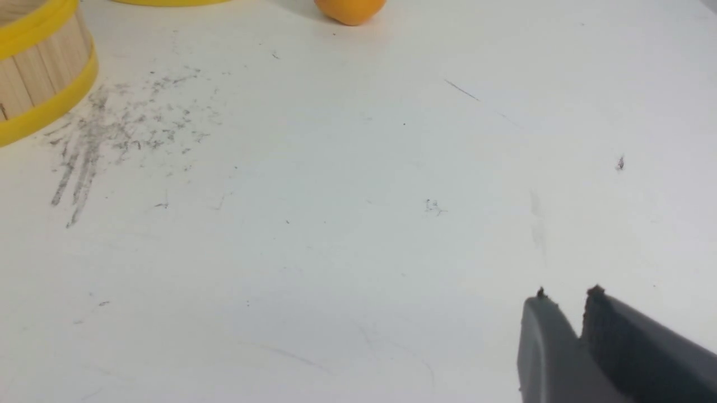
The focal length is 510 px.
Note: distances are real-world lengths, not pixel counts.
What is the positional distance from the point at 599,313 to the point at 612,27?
1.808ft

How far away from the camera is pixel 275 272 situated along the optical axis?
0.271 metres

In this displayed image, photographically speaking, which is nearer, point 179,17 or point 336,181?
point 336,181

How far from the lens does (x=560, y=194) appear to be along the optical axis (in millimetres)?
337

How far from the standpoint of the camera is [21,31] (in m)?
0.309

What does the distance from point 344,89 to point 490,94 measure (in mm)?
123

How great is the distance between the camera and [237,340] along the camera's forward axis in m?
0.240

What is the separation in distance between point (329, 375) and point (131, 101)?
0.874ft

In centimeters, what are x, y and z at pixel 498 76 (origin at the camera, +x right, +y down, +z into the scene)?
(11.5, -11.9, 45.2)

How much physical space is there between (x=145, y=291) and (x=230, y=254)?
4.6 centimetres

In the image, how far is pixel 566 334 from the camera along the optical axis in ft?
0.306

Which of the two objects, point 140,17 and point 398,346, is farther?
point 140,17

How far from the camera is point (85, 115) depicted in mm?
360

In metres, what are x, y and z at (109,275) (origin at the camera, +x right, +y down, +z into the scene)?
(-0.133, 0.033, 0.262)

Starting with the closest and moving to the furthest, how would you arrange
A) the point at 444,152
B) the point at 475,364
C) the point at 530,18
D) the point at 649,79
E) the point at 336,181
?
the point at 475,364, the point at 336,181, the point at 444,152, the point at 649,79, the point at 530,18

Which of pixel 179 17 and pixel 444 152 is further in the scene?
pixel 179 17

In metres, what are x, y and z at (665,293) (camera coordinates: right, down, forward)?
(0.163, 0.046, 0.281)

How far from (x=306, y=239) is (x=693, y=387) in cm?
22.7

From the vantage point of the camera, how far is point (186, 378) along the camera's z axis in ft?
0.737

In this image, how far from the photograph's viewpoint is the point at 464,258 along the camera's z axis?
28.9 cm

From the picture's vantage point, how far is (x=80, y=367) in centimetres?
22.4

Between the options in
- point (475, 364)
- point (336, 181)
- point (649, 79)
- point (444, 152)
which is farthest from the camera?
point (649, 79)

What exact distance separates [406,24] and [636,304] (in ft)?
1.169
